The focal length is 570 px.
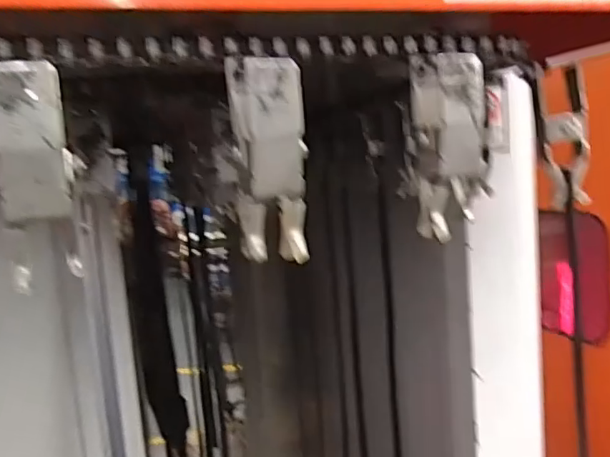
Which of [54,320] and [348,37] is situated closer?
[348,37]

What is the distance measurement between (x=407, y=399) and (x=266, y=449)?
3.850ft

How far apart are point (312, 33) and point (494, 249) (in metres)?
0.412

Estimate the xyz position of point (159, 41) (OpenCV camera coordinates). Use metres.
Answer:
(-0.070, -0.090, 0.274)

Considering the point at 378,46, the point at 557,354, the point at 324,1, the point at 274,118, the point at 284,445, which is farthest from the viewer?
the point at 284,445

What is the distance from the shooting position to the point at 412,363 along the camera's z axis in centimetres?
88.8

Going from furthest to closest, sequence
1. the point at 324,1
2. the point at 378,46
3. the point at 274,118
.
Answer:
the point at 378,46
the point at 324,1
the point at 274,118

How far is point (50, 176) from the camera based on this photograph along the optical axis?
9.19 inches

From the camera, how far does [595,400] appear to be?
1.178 metres

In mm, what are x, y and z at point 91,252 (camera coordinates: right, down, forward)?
(-183, 20, 485)

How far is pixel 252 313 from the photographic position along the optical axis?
6.358 ft

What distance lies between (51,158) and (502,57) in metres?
0.261

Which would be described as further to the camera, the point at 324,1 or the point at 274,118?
the point at 324,1

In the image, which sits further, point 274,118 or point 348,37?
point 348,37

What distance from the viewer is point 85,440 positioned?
52.6cm

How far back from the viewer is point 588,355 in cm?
117.4

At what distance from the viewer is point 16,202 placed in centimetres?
23.0

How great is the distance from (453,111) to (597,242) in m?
1.001

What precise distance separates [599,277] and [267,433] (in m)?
1.221

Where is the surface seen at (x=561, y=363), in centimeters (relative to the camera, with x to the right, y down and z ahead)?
(54.5, 28.8, 121.8)

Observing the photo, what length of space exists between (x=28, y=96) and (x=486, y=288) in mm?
530

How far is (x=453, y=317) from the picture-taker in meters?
0.663

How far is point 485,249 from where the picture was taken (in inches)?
24.80
